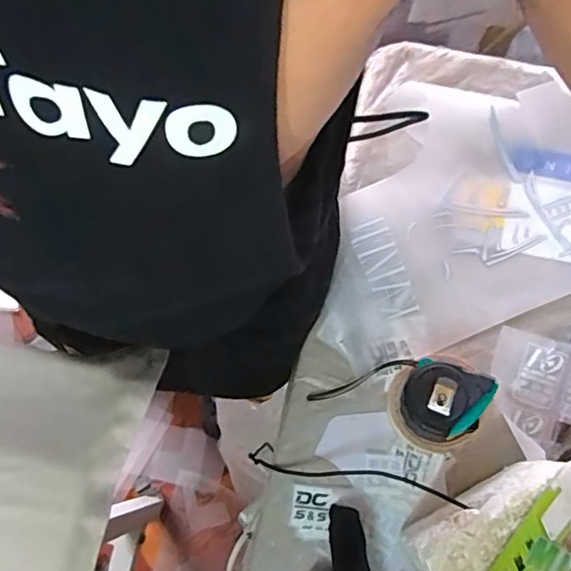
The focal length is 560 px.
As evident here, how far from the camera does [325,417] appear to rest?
20.88 inches

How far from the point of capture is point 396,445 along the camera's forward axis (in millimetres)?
521

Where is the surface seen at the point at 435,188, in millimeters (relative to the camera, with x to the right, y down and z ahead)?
(156, -96, 594)

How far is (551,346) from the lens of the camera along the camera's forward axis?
1.757ft

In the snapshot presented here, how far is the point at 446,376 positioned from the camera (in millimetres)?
487

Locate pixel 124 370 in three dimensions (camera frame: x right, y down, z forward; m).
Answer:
(-0.128, 0.070, 0.443)

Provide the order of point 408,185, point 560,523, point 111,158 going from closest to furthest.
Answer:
point 111,158, point 560,523, point 408,185

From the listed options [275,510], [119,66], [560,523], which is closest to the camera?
[119,66]

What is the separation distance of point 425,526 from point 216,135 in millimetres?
386

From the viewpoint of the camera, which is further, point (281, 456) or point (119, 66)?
point (281, 456)

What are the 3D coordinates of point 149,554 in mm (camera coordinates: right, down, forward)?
(-293, 581, 1133)

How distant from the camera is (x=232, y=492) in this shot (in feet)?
3.839

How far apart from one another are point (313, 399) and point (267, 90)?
0.386 meters

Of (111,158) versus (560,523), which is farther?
(560,523)

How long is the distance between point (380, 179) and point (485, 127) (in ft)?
0.380

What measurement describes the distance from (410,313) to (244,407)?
423mm

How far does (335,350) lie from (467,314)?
141 millimetres

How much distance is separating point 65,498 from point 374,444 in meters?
0.279

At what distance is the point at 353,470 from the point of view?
51.5 cm

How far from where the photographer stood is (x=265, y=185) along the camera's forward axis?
0.241 metres

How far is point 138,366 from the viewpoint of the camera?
1.470 ft

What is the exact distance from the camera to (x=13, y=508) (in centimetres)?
39.2

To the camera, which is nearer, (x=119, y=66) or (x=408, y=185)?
(x=119, y=66)
